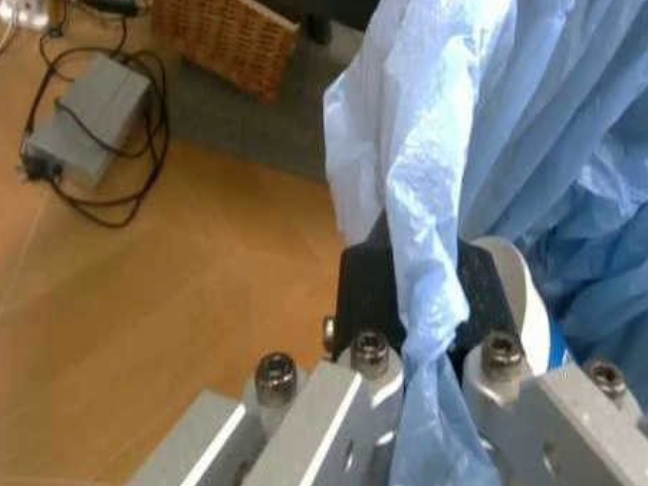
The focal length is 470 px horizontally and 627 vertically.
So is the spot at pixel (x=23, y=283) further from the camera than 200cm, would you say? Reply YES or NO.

NO.

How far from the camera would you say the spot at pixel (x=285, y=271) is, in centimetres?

103.4cm.

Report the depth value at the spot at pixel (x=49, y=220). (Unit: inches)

37.2in.

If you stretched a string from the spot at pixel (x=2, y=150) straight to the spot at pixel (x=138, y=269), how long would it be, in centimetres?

33.3cm.

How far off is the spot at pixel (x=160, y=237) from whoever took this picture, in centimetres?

99.2cm.

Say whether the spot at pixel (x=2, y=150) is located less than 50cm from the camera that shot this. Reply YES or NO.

NO.

